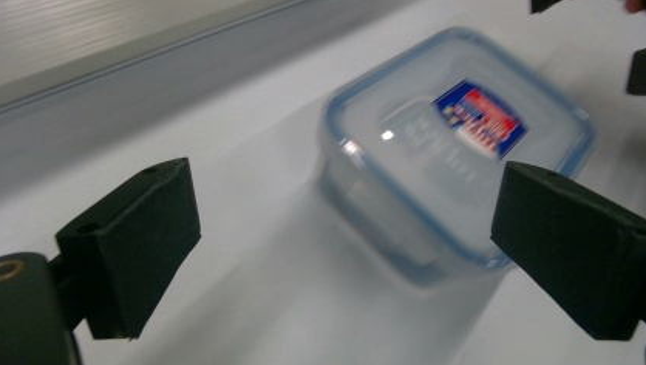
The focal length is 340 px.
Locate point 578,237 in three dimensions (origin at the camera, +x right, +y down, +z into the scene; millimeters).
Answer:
(53, 11, 69)

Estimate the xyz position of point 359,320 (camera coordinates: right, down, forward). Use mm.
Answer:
(15, 58, 141)

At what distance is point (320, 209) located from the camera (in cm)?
16.5

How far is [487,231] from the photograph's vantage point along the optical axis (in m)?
0.116

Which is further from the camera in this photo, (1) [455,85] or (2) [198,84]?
(2) [198,84]

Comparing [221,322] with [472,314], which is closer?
[221,322]

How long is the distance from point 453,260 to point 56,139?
0.584 ft

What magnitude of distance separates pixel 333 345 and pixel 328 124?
8.7cm

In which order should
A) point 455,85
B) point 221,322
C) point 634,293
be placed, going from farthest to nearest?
point 455,85, point 221,322, point 634,293

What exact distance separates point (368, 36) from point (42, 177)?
0.707 ft

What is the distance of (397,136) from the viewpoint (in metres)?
0.129

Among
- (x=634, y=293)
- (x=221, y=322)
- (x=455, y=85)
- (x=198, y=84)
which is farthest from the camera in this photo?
(x=198, y=84)

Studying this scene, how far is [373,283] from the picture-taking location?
151 mm

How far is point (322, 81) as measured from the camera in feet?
0.701

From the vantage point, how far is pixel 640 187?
0.227 meters

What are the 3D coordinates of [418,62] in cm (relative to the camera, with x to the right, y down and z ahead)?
(4.5, -5.6, 15.7)

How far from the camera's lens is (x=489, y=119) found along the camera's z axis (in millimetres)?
145

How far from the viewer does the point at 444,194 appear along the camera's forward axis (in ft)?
0.393

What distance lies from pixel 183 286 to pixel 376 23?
230 mm

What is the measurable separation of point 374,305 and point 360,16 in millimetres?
217

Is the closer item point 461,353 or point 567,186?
point 567,186

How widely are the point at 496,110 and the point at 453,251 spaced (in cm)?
7.6

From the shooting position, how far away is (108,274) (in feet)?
0.202
